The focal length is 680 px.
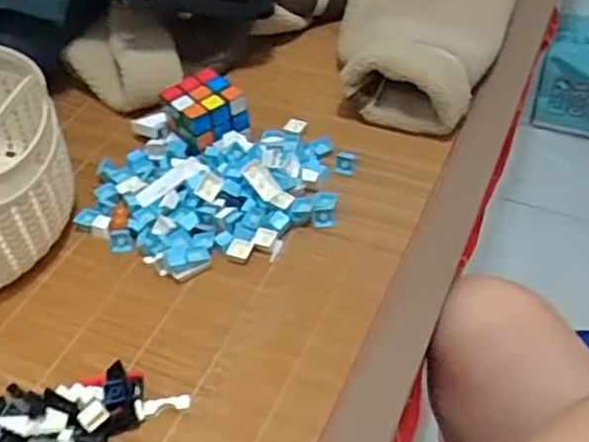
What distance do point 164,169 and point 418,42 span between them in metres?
0.28

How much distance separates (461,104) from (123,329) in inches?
14.88

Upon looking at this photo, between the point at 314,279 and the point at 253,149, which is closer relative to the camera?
the point at 314,279

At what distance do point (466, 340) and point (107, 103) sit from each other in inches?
18.02

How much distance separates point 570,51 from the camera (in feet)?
4.14

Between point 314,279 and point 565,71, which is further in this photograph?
point 565,71

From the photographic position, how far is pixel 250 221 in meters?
0.61

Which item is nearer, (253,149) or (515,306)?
(515,306)

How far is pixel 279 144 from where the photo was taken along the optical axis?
0.67m

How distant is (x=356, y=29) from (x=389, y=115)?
0.14m

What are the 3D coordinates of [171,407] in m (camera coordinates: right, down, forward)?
(-0.087, 0.133, 0.505)

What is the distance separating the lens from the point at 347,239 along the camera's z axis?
0.60 meters

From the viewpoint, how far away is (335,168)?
65.6 cm

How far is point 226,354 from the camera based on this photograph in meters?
0.53

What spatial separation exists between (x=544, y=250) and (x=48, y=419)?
96.0 cm

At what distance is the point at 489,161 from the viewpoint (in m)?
1.12

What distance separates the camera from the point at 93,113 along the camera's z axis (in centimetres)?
76.0

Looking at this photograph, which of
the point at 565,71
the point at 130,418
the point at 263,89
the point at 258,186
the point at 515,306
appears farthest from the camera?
the point at 565,71

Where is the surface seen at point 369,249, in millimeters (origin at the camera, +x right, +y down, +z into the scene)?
(66, 25, 593)

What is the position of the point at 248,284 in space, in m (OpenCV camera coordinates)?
(-0.037, 0.053, 0.578)

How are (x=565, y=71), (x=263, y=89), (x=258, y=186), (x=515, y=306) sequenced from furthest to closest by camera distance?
(x=565, y=71) → (x=263, y=89) → (x=258, y=186) → (x=515, y=306)

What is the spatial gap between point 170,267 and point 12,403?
15.1cm

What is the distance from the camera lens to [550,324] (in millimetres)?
548
